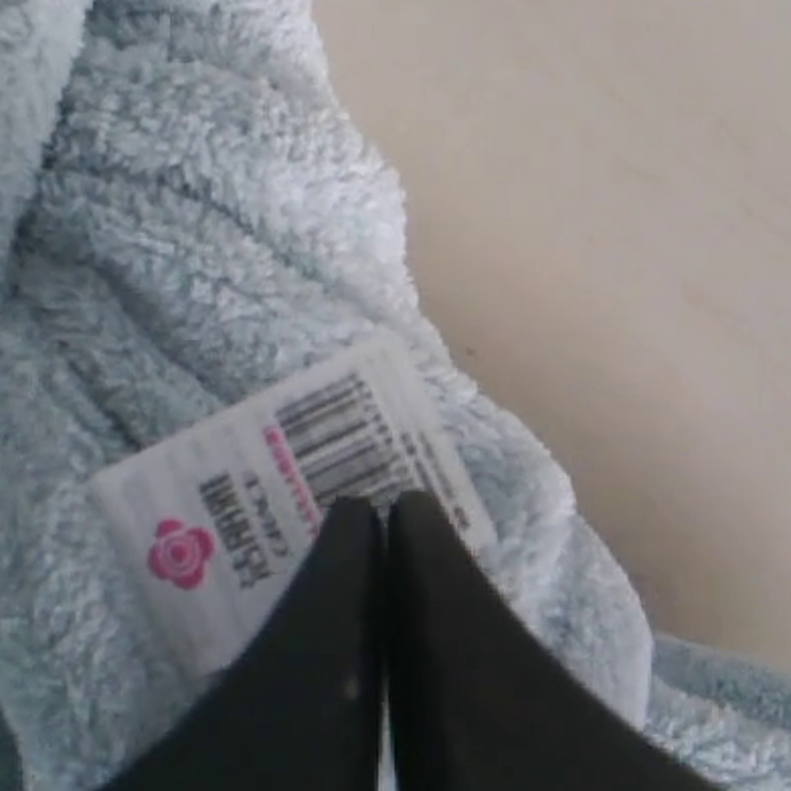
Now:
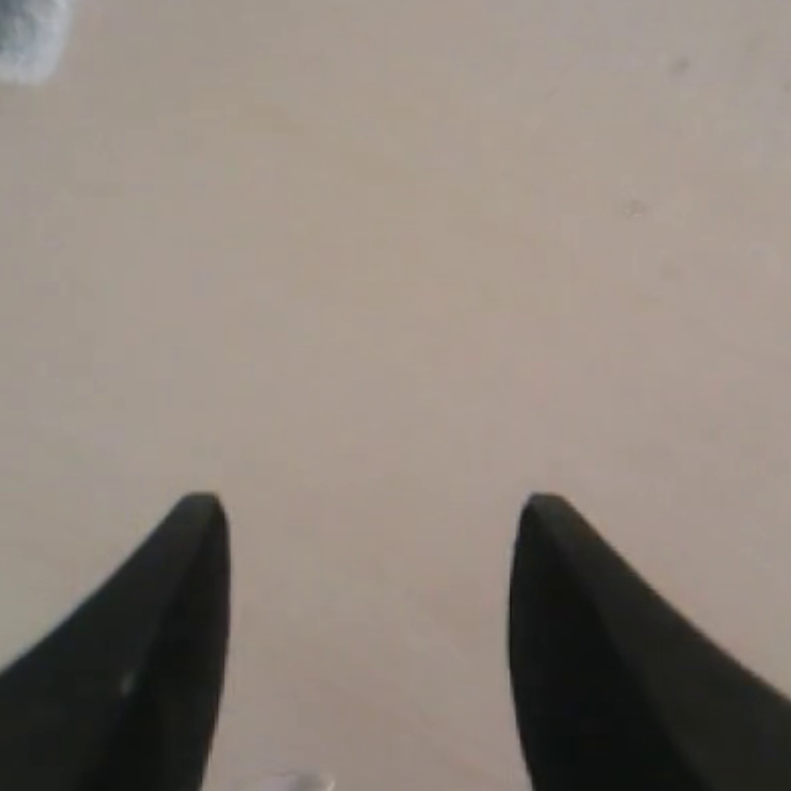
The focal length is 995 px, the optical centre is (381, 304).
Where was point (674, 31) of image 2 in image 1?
out of view
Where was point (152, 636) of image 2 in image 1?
on the gripper
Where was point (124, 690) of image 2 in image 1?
on the gripper
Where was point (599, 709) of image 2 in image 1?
on the gripper
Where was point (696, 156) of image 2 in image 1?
out of view
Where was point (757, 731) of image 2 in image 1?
on the gripper
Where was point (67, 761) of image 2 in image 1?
on the gripper
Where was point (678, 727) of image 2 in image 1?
on the gripper
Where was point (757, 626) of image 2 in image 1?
out of view
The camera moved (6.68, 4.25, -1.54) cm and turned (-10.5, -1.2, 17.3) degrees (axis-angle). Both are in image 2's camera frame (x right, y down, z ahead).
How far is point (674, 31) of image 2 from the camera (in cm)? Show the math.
Match in image 1: out of view, so can't triangulate
Depth ≈ 22.5 cm
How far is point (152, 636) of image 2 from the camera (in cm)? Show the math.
Match in image 1: it moves with the camera, so can't triangulate
Depth ≈ 8.4 cm
